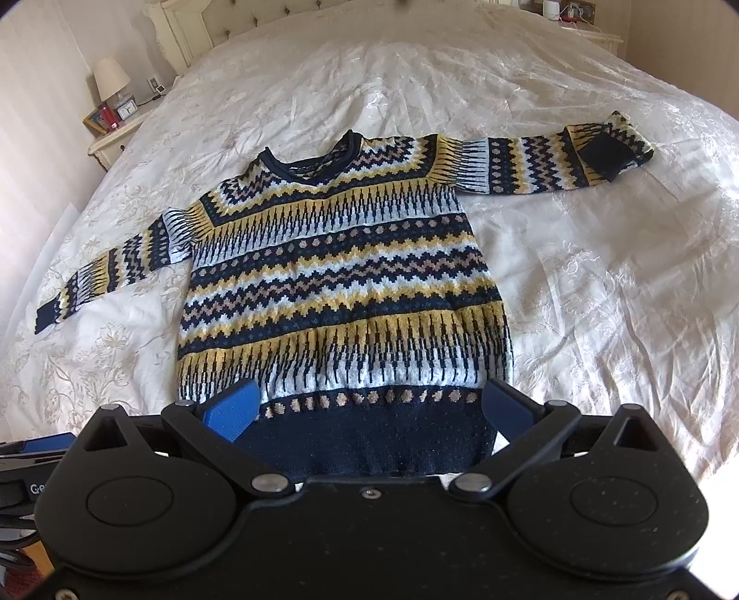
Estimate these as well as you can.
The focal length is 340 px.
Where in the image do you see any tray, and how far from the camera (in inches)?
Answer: I can't spot any tray.
Where in the image can you see any hem?
Answer: (x=364, y=443)
